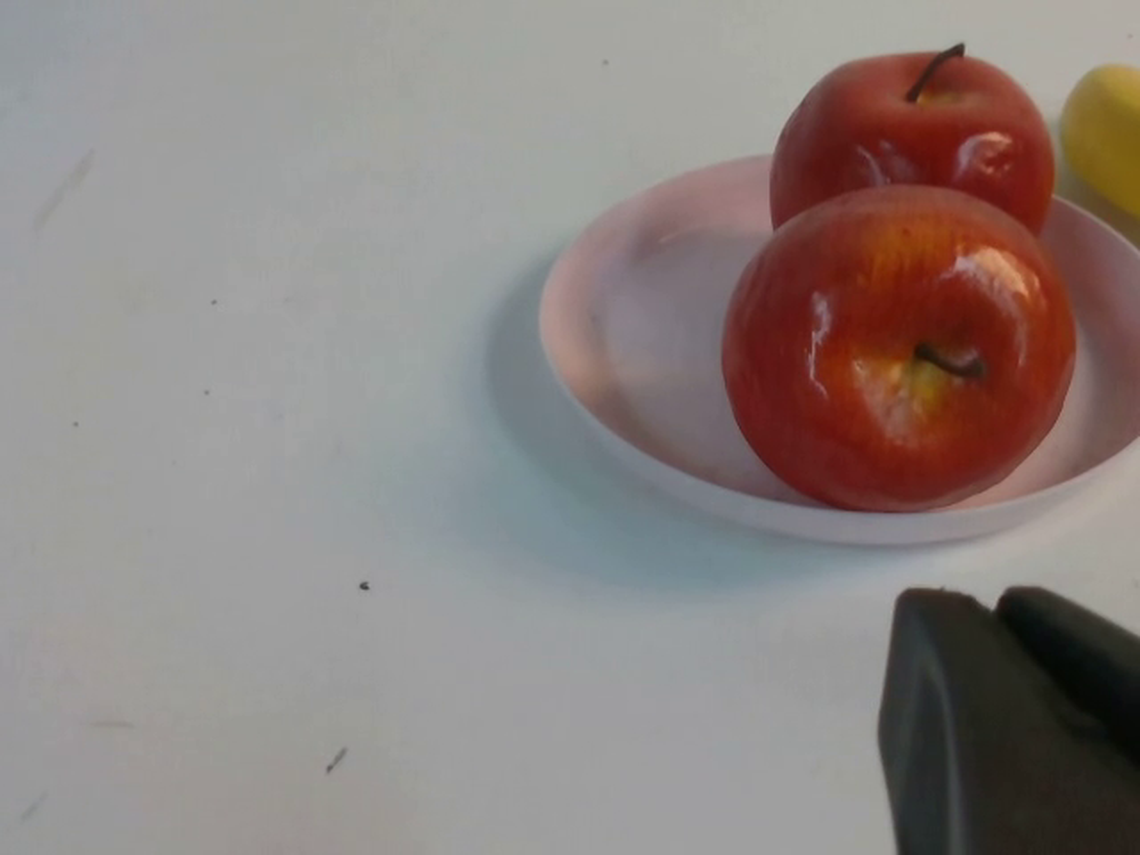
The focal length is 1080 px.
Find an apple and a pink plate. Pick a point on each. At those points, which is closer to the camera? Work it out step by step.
Apple: pixel (900, 339), depth ≈ 24.5 cm
Pink plate: pixel (635, 298), depth ≈ 36.6 cm
Comparison: 24.5 < 36.6
Answer: apple
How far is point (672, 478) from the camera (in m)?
0.287
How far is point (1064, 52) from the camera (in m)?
0.499
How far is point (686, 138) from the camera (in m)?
0.457
